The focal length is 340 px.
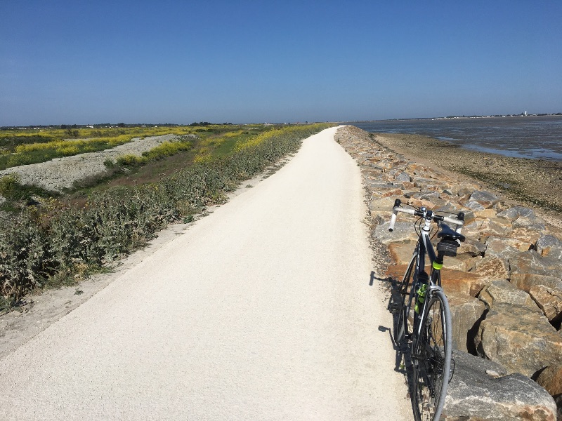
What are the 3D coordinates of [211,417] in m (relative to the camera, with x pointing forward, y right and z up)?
(3.07, -0.63, -1.87)

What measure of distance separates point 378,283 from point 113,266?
463 centimetres

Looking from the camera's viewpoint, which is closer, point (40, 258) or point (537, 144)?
point (40, 258)

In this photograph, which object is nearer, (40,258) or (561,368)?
(561,368)

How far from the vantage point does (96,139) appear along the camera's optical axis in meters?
52.7

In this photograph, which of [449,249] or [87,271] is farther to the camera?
[87,271]

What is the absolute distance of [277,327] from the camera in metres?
4.31

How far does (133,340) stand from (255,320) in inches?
59.2

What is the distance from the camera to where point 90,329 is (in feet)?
14.2

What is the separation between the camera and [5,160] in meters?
29.8

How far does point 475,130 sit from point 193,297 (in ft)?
285

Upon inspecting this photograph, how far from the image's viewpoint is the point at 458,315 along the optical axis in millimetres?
4086

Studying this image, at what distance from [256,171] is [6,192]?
14.4 meters

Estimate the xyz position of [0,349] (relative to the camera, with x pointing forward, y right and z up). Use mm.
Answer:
(3947, -3271, -1625)

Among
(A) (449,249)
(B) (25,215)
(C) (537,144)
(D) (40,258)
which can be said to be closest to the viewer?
(A) (449,249)

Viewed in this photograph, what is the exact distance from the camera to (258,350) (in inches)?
153

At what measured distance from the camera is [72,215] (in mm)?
6832

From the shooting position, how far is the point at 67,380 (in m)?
3.49

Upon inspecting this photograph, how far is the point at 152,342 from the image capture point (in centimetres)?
407

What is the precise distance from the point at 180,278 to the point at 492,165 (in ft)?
82.8

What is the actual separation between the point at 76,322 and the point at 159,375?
1.70m

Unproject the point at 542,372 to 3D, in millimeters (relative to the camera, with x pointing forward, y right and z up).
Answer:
(3197, 2470, -1535)

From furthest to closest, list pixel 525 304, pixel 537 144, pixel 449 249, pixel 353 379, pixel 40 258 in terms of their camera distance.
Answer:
pixel 537 144 > pixel 40 258 > pixel 525 304 > pixel 353 379 > pixel 449 249
